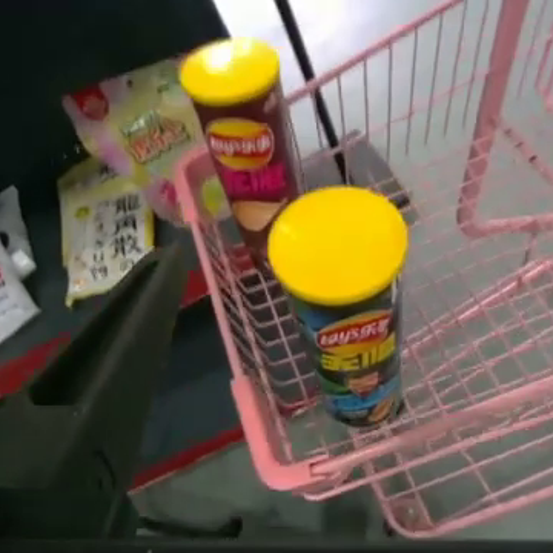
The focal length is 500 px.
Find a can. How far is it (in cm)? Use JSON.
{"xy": [229, 69], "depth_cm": 33.9}
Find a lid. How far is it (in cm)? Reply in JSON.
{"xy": [338, 232], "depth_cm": 24.0}
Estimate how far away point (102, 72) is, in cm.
71.4
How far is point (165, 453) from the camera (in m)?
0.98
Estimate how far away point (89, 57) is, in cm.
69.5
